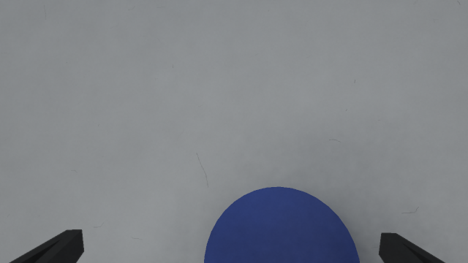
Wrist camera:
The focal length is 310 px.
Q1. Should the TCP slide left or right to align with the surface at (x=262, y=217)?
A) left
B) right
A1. B

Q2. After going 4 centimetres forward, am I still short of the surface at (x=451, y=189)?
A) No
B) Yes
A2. B

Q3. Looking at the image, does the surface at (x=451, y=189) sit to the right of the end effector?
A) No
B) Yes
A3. B

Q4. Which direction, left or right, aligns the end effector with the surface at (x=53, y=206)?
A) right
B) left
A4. B

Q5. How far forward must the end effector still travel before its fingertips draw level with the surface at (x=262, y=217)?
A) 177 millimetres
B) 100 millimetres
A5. B

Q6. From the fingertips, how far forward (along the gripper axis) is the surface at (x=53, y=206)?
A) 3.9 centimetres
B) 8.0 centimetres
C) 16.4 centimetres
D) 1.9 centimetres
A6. C

